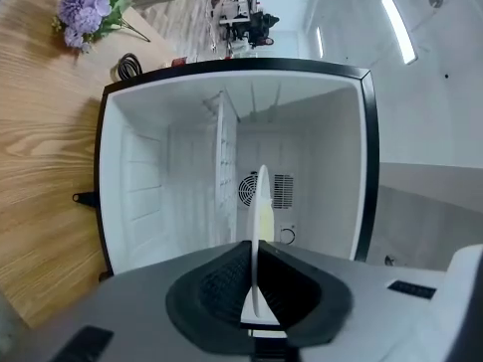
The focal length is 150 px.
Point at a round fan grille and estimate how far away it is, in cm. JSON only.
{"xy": [249, 183], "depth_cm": 37.4}
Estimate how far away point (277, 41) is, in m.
4.009
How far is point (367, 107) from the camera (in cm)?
16.1
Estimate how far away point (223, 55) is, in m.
3.073
